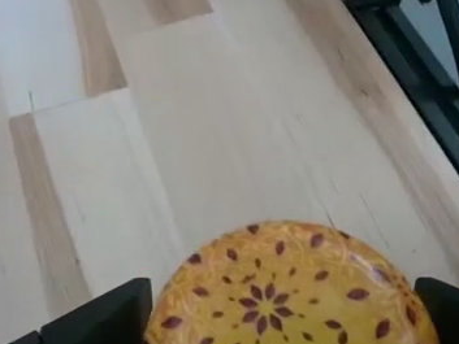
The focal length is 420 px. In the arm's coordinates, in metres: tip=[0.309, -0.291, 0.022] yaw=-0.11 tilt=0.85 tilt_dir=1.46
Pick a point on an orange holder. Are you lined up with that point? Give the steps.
Orange holder: pixel (290, 340)
Spot straight below the gripper: (286, 300)
Gap right in the image ≈ -0.002 m
Gap up in the image ≈ -0.016 m
Image right, in the arm's axes = (cos(yaw), sin(yaw)) = (cos(-0.11), sin(-0.11)) = (0.994, -0.110)
Image up, in the arm's axes = (-sin(yaw), cos(yaw)) = (0.110, 0.994)
Move = gap right × image right + gap up × image up = -0.002 × (0.994, -0.110) + (-0.016) × (0.110, 0.994) = (-0.004, -0.016) m
Target = tip + move = (0.309, -0.291) + (-0.004, -0.016) = (0.305, -0.307) m
Distance to move = √((-0.004)² + (-0.016)²) = 0.016 m
Lined up (within 0.02 m)? 0.016 < 0.02, so yes
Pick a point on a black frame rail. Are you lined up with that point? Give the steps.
Black frame rail: pixel (440, 108)
Spot straight below the gripper: (286, 300)
Gap right in the image ≈ 0.064 m
Gap up in the image ≈ 0.083 m
Image right, in the arm's axes = (cos(yaw), sin(yaw)) = (cos(-0.11), sin(-0.11)) = (0.994, -0.110)
Image up, in the arm's axes = (-sin(yaw), cos(yaw)) = (0.110, 0.994)
Move = gap right × image right + gap up × image up = 0.064 × (0.994, -0.110) + 0.083 × (0.110, 0.994) = (0.073, 0.075) m
Target = tip + move = (0.309, -0.291) + (0.073, 0.075) = (0.382, -0.216) m
Distance to move = √(0.073² + 0.075²) = 0.105 m
Lined up (within 0.02 m)? 0.105 ≥ 0.02, so no
